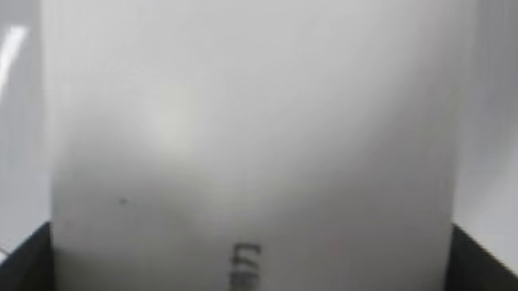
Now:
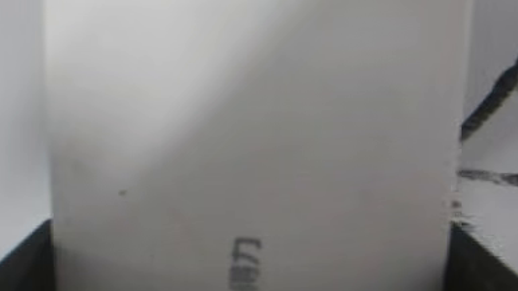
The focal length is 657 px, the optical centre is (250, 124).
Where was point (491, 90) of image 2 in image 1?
out of view
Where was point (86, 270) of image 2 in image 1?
moved
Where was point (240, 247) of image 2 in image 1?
moved
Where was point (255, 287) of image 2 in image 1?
moved
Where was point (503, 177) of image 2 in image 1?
out of view
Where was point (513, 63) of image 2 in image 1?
out of view
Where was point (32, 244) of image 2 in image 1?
on the gripper
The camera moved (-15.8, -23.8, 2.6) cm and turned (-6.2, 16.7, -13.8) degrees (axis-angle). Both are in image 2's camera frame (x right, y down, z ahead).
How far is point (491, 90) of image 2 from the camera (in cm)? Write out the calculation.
Match in image 1: out of view, so can't triangulate
Depth by eye ≈ 16.5 cm
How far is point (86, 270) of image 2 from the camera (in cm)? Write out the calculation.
Match in image 1: it moved, so can't triangulate
Depth by eye ≈ 10.3 cm
